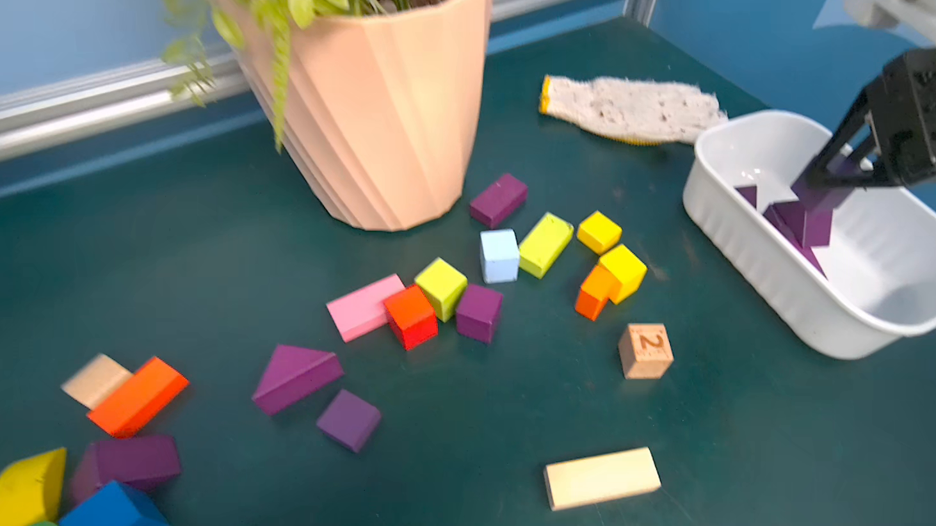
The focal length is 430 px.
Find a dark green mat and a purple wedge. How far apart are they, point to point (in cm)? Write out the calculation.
Dark green mat: at (774, 420), depth ~ 33.3 cm
Purple wedge: at (296, 376), depth ~ 29.1 cm
Gap across the image ~ 35.1 cm
Depth gap = 33.3 - 29.1 = 4.2 cm
Total distance = sqrt(gap across the image**2 + depth gap**2) = sqrt(35.1**2 + 4.2**2) = 35.4 cm
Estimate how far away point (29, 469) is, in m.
0.257
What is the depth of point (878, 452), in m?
0.329
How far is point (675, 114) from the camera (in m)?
0.527
